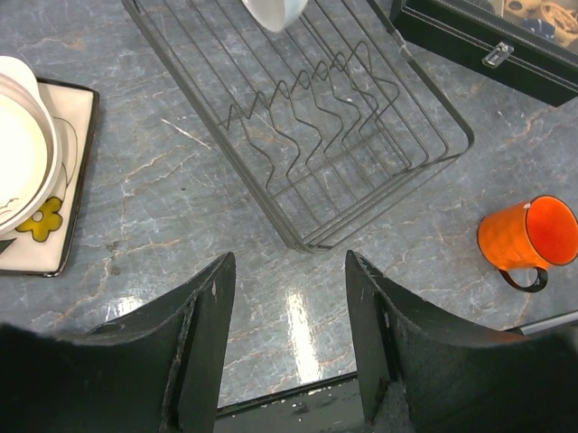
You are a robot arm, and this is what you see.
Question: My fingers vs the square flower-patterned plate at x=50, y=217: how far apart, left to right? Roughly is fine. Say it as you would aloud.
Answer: Left twenty-four centimetres.

